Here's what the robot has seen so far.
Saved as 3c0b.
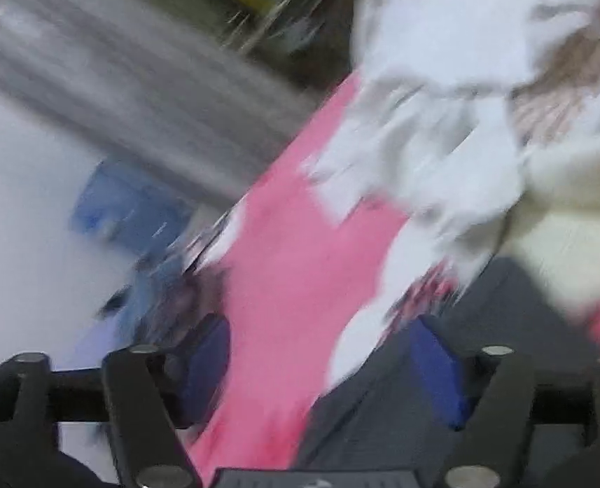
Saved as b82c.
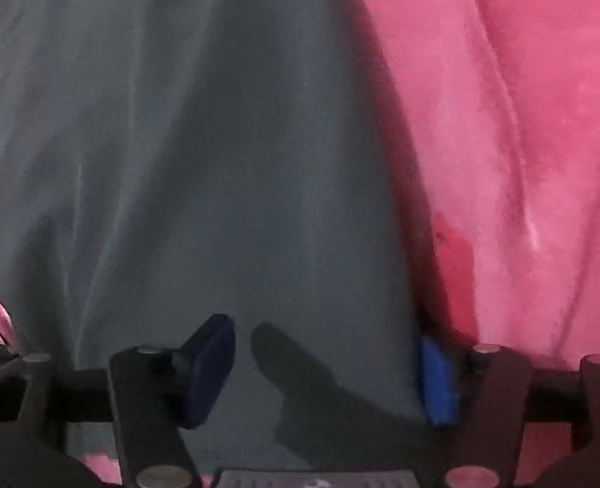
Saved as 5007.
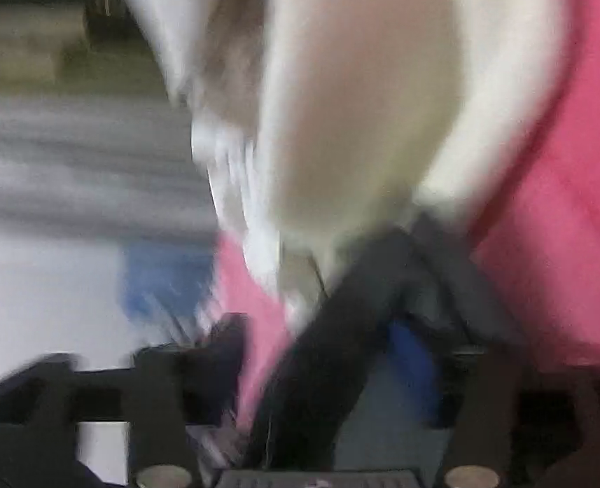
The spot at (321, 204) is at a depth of 241 mm.
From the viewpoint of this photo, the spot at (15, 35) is 2501 mm away.
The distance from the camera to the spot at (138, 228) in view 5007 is 1927 mm.
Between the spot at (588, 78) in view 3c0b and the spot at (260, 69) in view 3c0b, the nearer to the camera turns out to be the spot at (588, 78) in view 3c0b.
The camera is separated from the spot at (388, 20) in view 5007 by 174 mm.
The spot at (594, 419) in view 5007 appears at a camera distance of 65 mm.
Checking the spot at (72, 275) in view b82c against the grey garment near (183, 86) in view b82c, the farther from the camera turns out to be the spot at (72, 275) in view b82c.
